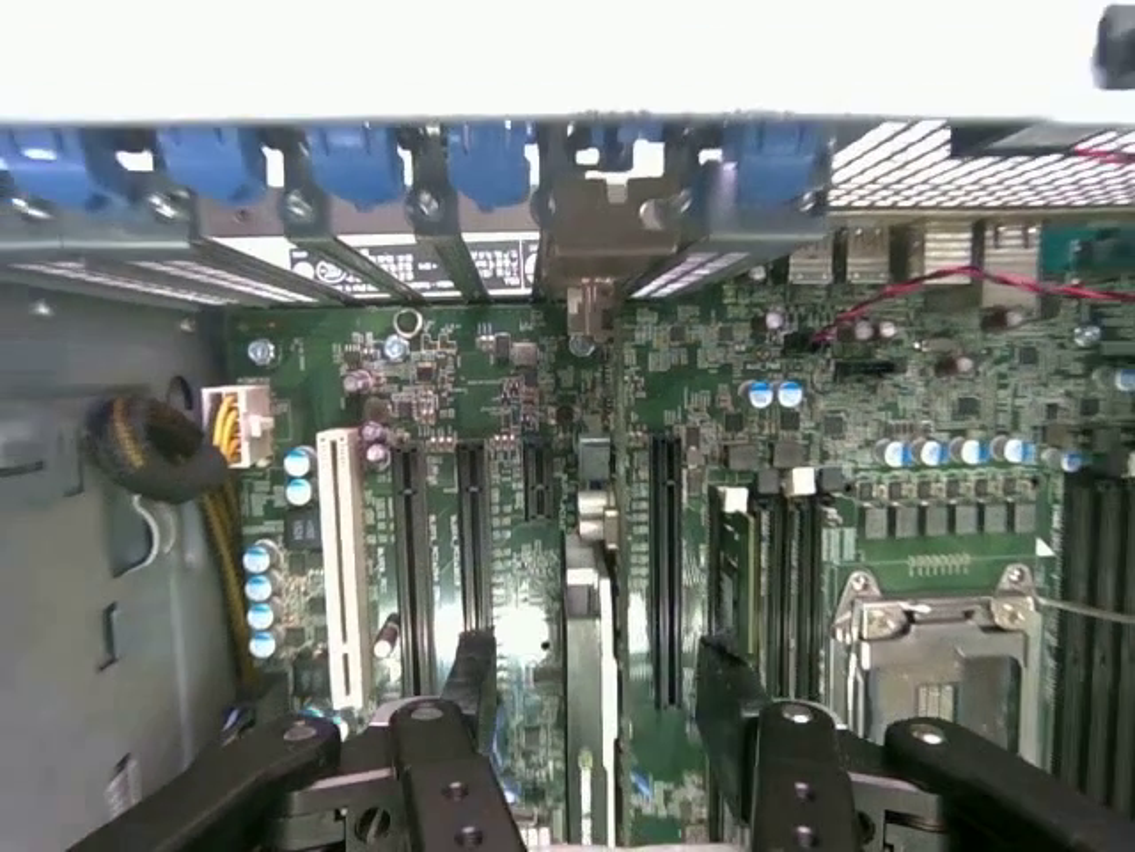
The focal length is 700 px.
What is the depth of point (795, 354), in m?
0.226
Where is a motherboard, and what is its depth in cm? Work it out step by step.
Pixel: (793, 469)
Endpoints: (251, 605), (1098, 490)
Size in the image = √((1098 − 251)² + (605 − 490)²) = 855 px
Actual size ≈ 28.3 cm
Depth = focal length × actual size ÷ size in the image = 700 × 28.3 ÷ 855 = 23.2 cm
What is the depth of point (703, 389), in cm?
22.7
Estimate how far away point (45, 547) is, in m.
0.144
